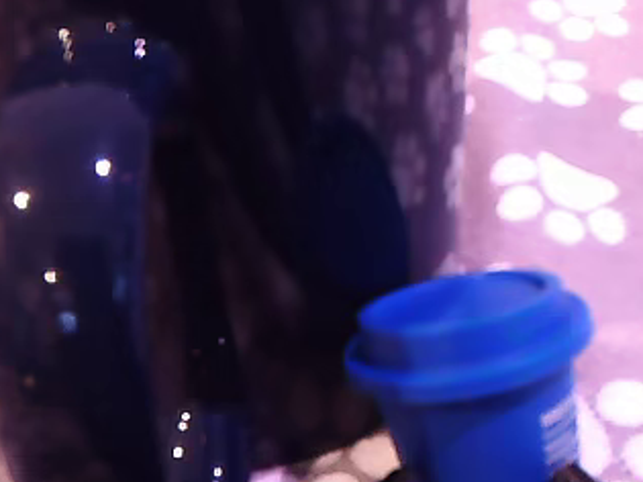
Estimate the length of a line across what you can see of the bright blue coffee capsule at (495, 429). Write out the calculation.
Physical size ≈ 2.8 cm
Endpoints: (384, 416), (577, 440)
Apparent size = sqrt((577 - 384)^2 + (440 - 416)^2) = 194 px
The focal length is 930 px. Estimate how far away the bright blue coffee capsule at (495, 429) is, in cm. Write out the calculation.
Distance = focal length * physical size / apparent size = 930 * 2.8 / 194 = 13.4 cm
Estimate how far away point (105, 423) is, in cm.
8.9
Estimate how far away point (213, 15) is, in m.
0.103
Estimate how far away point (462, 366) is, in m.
0.121
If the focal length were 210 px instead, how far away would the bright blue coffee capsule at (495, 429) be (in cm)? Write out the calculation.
Distance = focal length * physical size / apparent size = 210 * 2.8 / 194 = 3.0 cm
